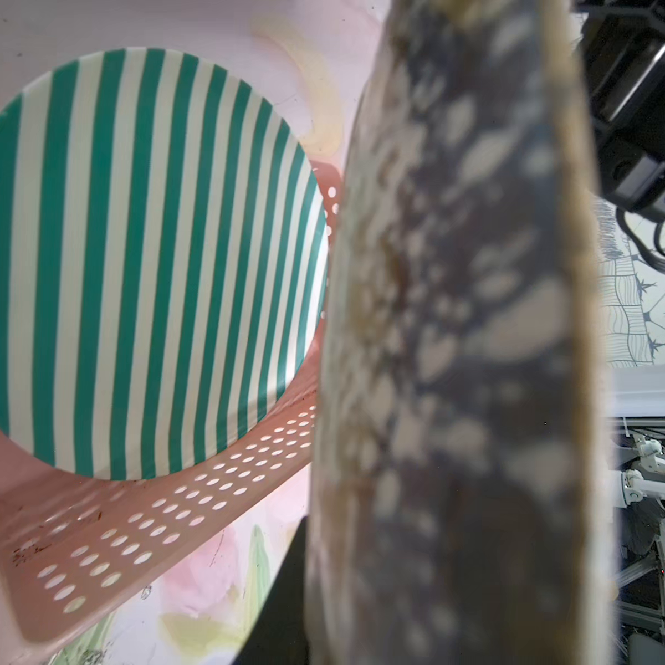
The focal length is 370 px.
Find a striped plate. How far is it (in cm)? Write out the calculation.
Pixel: (134, 247)
Edge pixels: (111, 478), (153, 49)
Size in the image = √((153 - 111)² + (478 - 49)²) = 431 px
True size ≈ 22.5 cm
Depth = focal length × true size / size in the image = 370 × 22.5 / 431 = 19.3 cm
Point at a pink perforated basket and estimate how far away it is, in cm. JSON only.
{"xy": [60, 541], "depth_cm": 21.2}
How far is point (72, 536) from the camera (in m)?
0.216
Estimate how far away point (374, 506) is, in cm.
6.0
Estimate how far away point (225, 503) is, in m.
0.220
